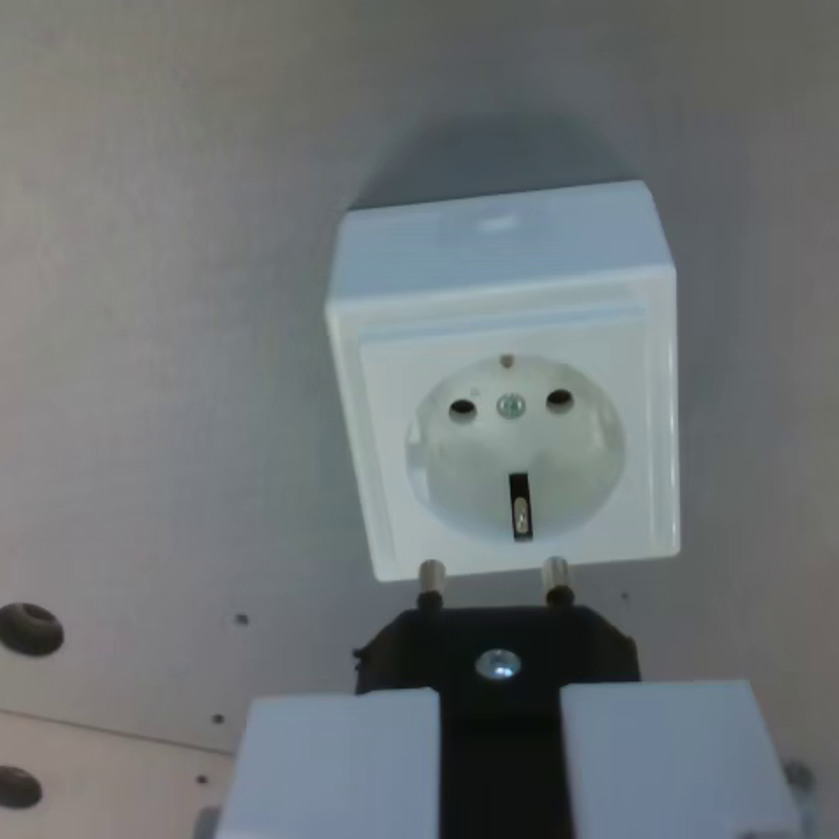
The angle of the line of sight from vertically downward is 29°.
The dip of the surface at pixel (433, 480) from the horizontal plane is 62°.
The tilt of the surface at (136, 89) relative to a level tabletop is 0°.
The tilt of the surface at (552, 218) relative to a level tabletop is 87°.
